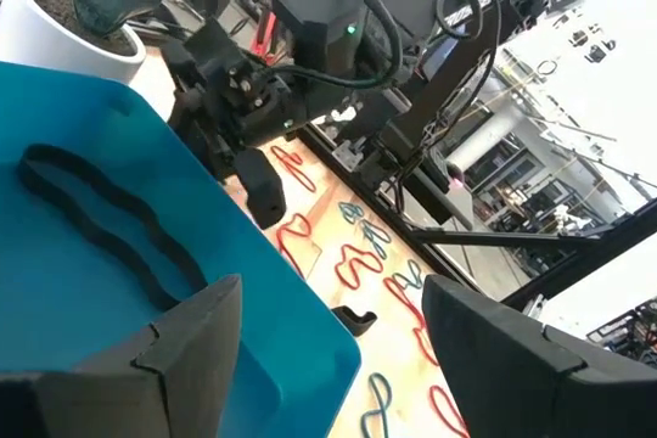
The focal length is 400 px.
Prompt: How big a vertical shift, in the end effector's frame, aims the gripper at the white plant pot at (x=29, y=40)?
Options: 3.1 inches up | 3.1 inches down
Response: 3.1 inches up

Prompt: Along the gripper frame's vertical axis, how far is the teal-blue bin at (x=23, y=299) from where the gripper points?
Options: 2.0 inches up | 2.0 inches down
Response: 2.0 inches down

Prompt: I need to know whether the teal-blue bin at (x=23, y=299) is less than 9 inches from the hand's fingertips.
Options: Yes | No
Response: Yes

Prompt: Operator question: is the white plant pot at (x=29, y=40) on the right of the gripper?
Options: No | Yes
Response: No

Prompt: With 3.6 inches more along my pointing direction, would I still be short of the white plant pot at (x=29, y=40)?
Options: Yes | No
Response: Yes

